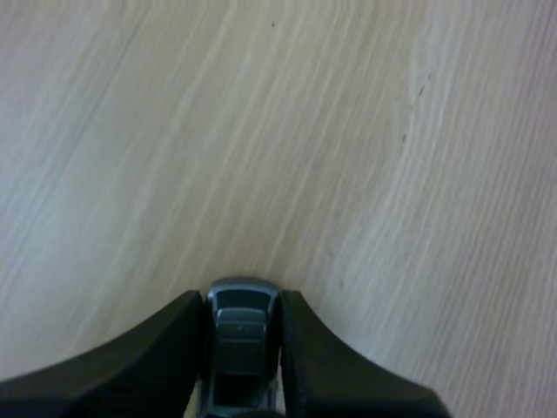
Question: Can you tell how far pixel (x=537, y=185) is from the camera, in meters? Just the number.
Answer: 0.145

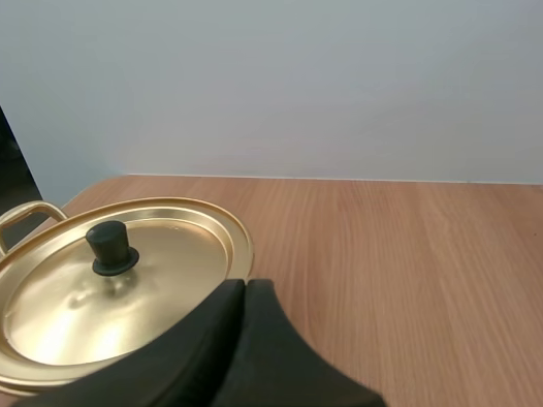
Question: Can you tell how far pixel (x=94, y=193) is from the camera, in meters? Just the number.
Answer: 0.507

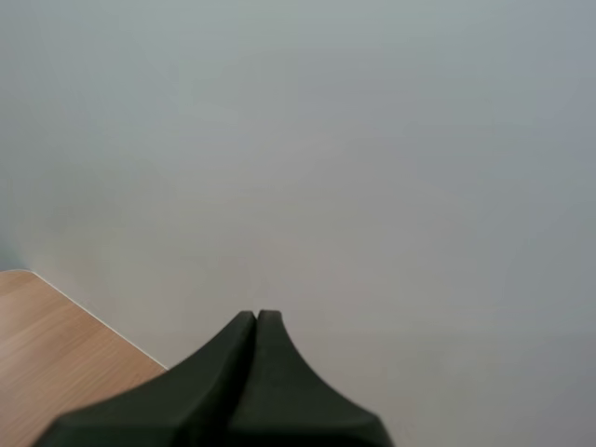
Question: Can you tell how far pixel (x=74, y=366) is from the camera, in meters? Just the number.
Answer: 0.490

